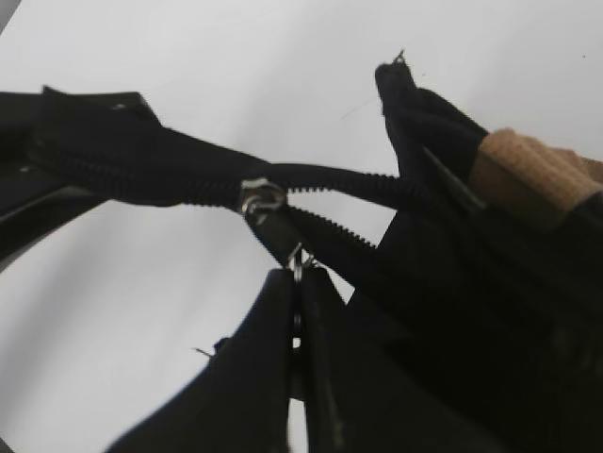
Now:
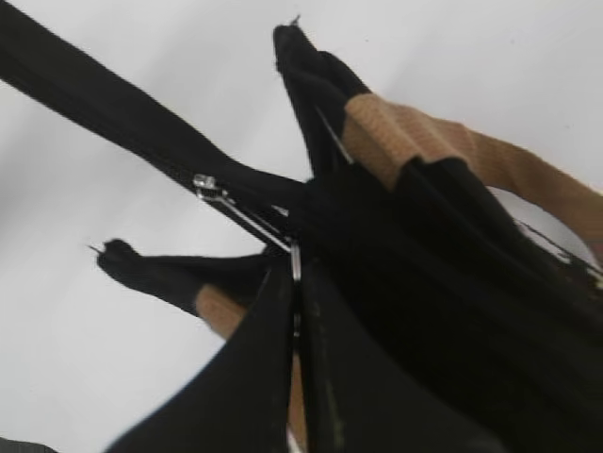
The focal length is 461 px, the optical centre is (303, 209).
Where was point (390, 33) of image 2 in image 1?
[467, 63]
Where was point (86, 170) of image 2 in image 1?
[166, 242]
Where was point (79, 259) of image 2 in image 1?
[166, 335]
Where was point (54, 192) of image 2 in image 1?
[137, 269]
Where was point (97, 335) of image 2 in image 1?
hidden
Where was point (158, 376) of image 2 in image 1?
out of view
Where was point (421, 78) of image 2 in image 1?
[510, 105]
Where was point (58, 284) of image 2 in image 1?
[147, 363]
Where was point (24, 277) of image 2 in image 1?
[113, 359]
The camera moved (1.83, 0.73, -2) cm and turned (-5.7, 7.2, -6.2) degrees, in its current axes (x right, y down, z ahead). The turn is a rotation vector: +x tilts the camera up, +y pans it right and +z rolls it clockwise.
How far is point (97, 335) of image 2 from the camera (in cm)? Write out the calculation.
Same point in image 1: hidden, so can't triangulate
Estimated depth: about 32.7 cm
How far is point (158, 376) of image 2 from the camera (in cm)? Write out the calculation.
Same point in image 1: out of view, so can't triangulate
Estimated depth: about 31.3 cm
